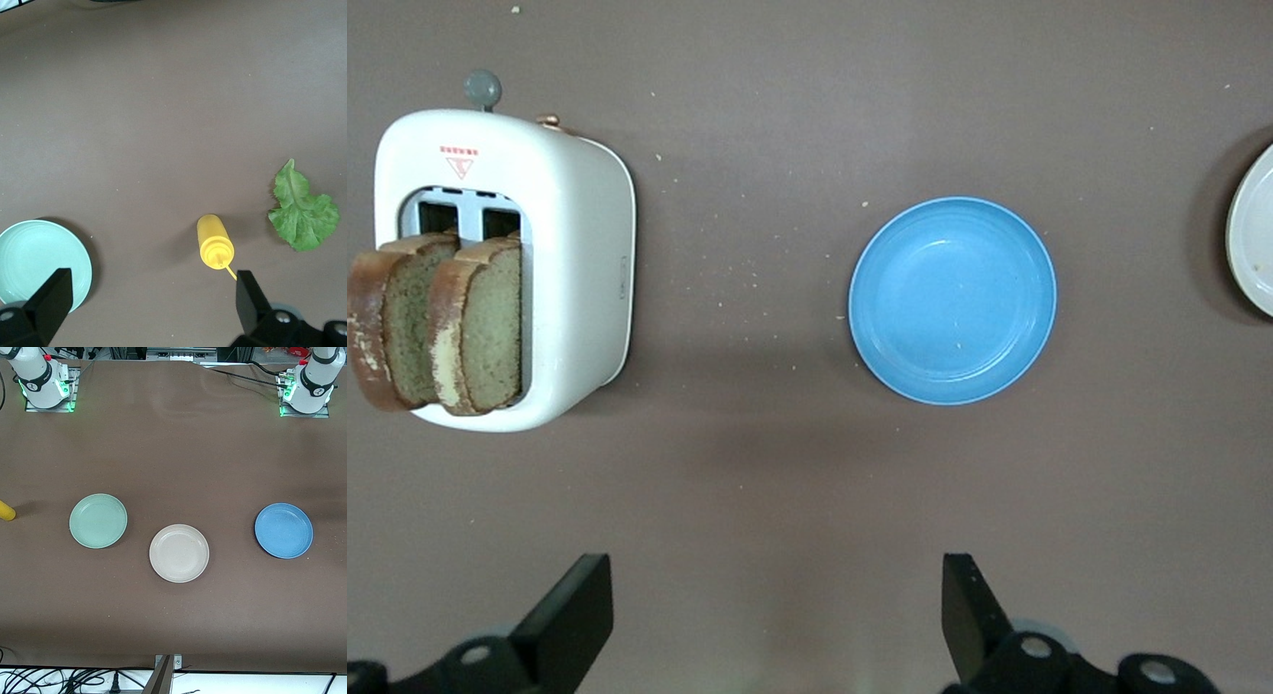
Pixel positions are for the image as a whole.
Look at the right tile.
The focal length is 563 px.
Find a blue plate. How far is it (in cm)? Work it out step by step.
Position in the image: (952, 301)
Endpoints: (848, 301), (1057, 301)
Apparent span = 1057 − 848 = 209 px
True span ≈ 20.0 cm
Depth = focal length × true span / apparent span = 563 × 20.0 / 209 = 53.9 cm
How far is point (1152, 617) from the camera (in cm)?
63.8
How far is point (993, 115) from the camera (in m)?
0.515
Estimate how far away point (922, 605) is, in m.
0.627
